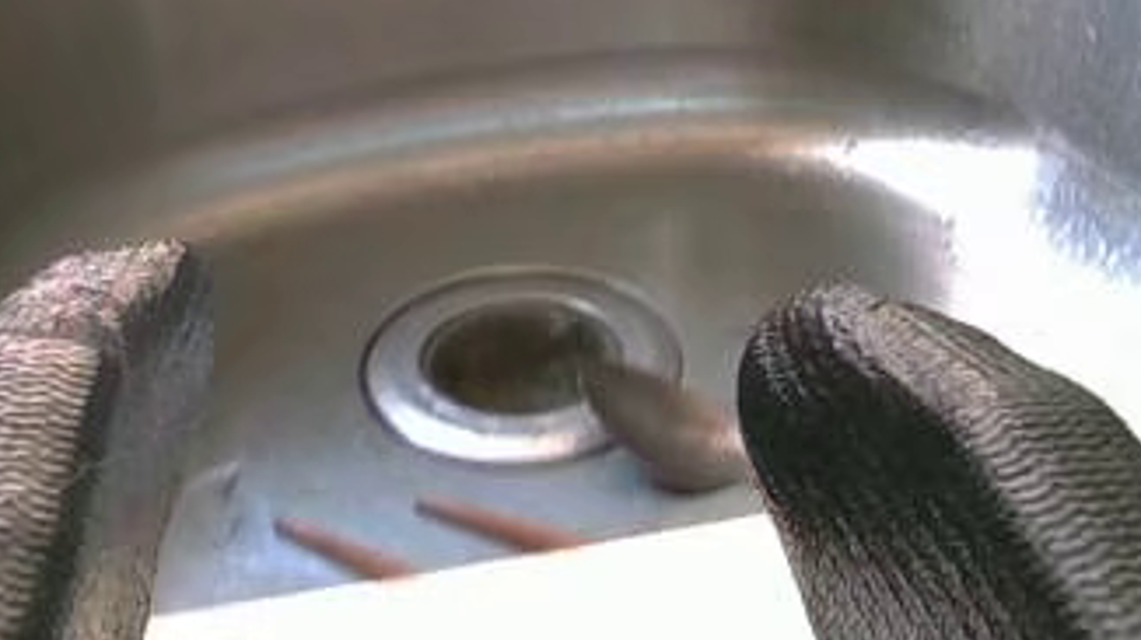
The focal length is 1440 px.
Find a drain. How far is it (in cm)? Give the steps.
Location: (470, 372)
Edges: (365, 367), (677, 367)
Apparent size = 677 - 365 = 312 px
Physical size ≈ 10.1 cm
Distance from the camera = focal length · physical size / apparent size = 1440 · 10.1 / 312 = 46.6 cm
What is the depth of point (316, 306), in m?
0.501
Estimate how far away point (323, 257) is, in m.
0.523
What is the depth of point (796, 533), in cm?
9.9
